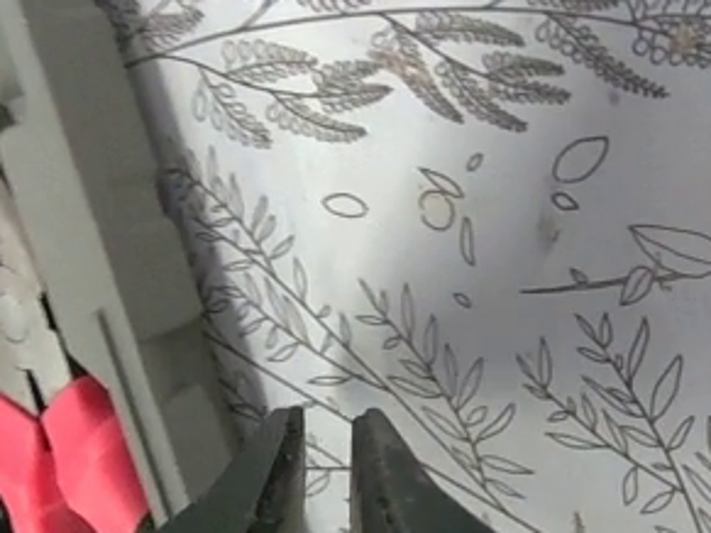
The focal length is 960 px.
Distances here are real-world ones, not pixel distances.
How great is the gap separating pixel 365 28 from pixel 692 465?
0.252ft

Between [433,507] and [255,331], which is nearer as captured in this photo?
[433,507]

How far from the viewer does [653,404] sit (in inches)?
5.15

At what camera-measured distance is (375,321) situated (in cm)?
15.4

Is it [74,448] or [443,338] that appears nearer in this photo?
[443,338]

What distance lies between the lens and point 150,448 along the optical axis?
16.2 centimetres

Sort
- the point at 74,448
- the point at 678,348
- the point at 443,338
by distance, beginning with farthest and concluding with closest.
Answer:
the point at 74,448 → the point at 443,338 → the point at 678,348

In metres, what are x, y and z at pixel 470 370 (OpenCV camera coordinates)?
(0.017, 0.016, 0.146)

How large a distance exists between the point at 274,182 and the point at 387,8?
1.39 inches

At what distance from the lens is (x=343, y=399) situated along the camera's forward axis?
0.16m

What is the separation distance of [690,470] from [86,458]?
0.10 m

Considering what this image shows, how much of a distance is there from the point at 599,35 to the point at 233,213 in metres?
0.07

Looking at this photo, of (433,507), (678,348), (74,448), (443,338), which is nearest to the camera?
(433,507)

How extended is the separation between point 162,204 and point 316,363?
41 mm

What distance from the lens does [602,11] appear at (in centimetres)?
12.1

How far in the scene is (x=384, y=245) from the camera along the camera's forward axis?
14.9 cm

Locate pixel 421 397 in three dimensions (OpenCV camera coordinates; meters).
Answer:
(0.010, 0.021, 0.153)

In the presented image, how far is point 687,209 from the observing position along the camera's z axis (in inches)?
4.78

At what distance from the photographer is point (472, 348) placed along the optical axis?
145 mm

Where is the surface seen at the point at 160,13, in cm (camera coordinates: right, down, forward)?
(-3.3, -4.3, 16.3)

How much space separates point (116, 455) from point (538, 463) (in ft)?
0.24

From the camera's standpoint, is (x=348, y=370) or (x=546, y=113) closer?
(x=546, y=113)

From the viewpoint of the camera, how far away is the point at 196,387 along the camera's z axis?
0.17m
